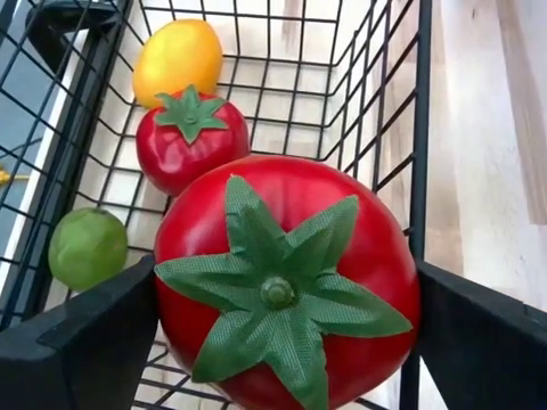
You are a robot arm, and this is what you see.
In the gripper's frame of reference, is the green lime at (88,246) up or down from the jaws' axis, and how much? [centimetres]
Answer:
down by 4.0 cm
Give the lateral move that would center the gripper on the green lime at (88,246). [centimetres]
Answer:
left by 10.5 cm
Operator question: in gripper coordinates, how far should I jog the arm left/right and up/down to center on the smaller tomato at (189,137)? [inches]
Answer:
left by 1.7 in and up by 0.9 in
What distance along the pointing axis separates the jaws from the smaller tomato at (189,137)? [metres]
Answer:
0.111 m
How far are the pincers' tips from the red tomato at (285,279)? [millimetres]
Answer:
34 mm
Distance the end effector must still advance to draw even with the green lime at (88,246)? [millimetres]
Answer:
99 mm
